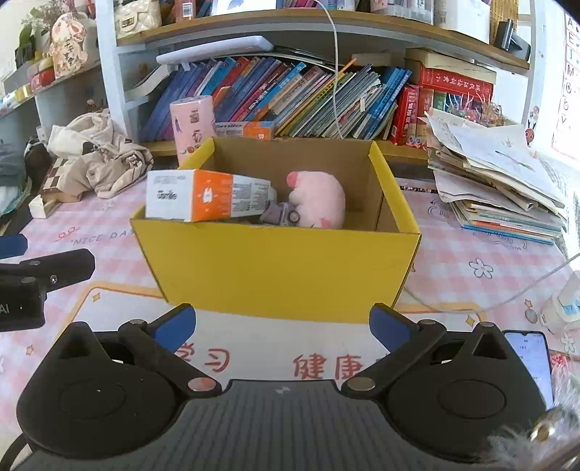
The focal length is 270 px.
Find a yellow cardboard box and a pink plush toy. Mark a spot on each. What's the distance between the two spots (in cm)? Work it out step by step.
Yellow cardboard box: at (329, 275), depth ≈ 22.1 cm
Pink plush toy: at (317, 195), depth ≈ 33.1 cm
Difference across the image ≈ 8.6 cm
Depth difference = 33.1 - 22.1 = 11.0 cm
Distance = √(difference across the image² + depth difference²) = √(8.6² + 11.0²) = 14.0 cm
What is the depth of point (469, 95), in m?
0.45
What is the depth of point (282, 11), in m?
0.37
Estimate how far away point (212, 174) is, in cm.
20.9
